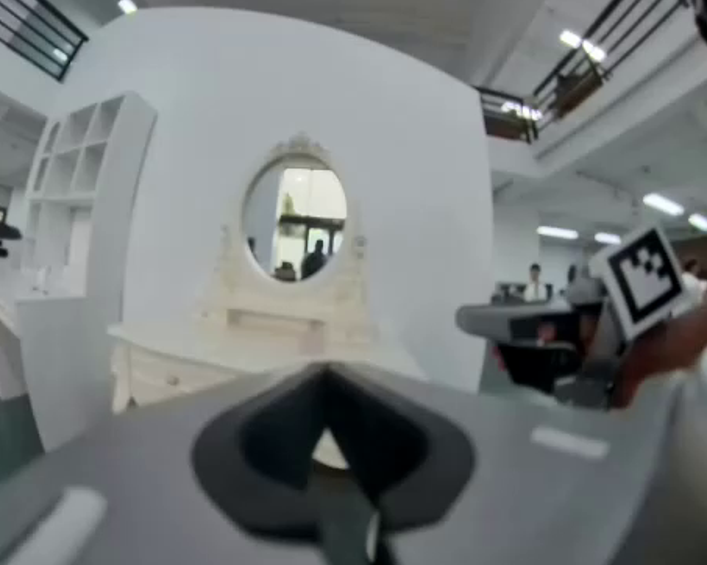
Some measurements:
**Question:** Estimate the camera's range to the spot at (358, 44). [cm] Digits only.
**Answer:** 91.2

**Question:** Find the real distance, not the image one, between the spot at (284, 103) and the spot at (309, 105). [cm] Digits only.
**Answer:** 13.2

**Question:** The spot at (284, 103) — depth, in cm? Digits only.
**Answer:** 92.1

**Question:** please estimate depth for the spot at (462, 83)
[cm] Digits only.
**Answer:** 93.2

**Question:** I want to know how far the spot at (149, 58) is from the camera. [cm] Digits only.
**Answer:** 87.6

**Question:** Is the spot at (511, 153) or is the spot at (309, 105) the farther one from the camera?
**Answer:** spot at (511, 153)

